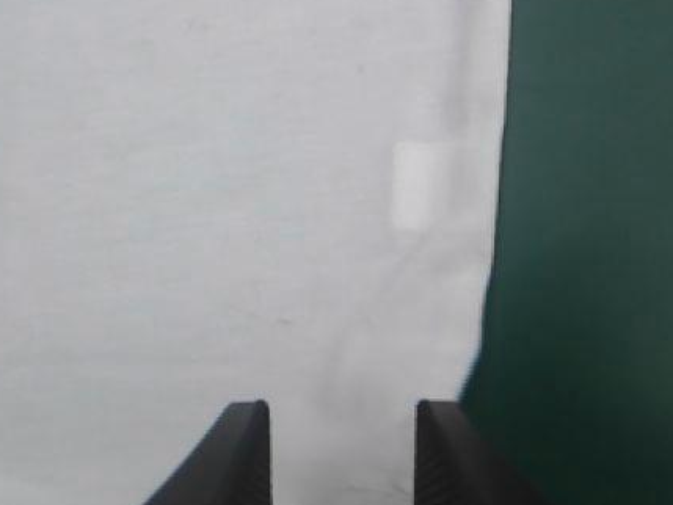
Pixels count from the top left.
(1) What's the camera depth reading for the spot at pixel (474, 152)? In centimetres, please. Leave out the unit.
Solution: 17.1
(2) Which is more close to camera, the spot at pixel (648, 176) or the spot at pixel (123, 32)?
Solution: spot at pixel (648, 176)
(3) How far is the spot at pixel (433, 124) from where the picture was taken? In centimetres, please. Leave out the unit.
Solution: 17.4
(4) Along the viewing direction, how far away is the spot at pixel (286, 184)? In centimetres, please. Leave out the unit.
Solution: 18.2
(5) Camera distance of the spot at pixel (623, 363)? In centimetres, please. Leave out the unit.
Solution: 16.1
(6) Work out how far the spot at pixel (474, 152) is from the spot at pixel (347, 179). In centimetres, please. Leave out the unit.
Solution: 2.9
